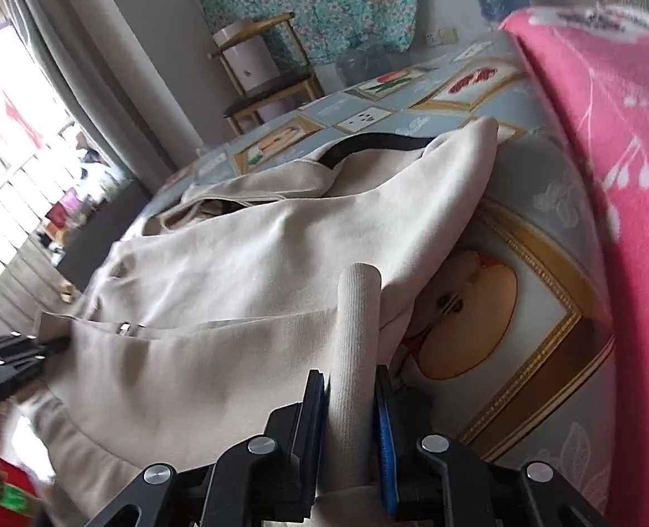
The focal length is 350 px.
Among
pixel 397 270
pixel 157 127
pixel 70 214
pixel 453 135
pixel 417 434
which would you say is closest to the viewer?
pixel 417 434

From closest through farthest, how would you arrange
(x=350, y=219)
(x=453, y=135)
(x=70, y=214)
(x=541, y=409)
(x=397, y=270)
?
(x=541, y=409) → (x=397, y=270) → (x=453, y=135) → (x=350, y=219) → (x=70, y=214)

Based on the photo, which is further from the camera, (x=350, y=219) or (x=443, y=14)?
(x=443, y=14)

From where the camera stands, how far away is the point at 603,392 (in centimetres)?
9.2

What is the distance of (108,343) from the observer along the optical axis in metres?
0.235

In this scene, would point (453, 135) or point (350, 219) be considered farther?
point (350, 219)

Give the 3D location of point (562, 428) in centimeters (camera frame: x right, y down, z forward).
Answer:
(8.3, 5.6, 8.9)

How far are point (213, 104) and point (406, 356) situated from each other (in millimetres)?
1916

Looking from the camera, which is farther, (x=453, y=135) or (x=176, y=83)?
(x=176, y=83)

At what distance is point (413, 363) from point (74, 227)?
66.61 inches

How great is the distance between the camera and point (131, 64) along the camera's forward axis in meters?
1.365

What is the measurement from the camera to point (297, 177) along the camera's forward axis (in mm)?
295

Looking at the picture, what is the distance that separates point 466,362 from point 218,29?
2.264 meters

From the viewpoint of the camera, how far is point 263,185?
306 millimetres

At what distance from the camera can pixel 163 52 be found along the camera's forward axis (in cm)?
140.0

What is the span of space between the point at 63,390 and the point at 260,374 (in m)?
0.242

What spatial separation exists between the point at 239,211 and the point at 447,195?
18.6 cm

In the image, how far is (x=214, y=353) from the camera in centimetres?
16.9

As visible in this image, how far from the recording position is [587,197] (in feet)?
0.538

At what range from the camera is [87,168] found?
1.345 m

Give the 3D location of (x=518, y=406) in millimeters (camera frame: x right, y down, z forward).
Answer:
(70, 51, 103)

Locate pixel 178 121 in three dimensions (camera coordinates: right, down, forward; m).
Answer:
(-0.768, -0.759, 1.595)
